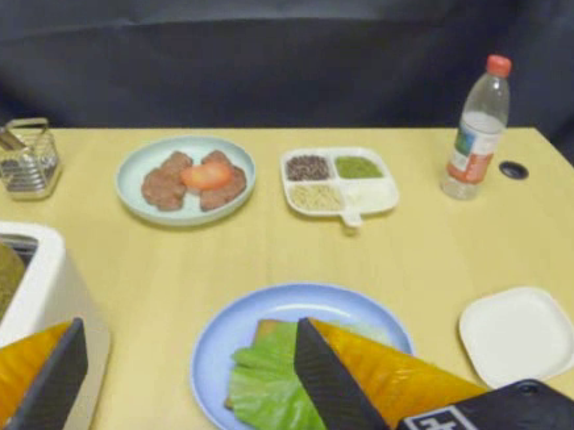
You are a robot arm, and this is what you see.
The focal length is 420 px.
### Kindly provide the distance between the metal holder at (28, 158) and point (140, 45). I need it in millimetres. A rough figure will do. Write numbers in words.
three hundred sixty-seven millimetres

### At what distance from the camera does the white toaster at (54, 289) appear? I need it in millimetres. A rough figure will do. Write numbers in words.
two hundred fifty-seven millimetres

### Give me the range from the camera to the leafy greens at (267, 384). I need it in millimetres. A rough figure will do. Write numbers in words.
three hundred thirty-seven millimetres

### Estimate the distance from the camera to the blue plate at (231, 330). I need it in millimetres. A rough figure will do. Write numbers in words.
three hundred ninety-nine millimetres

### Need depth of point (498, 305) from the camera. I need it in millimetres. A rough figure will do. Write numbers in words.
four hundred thirty-six millimetres

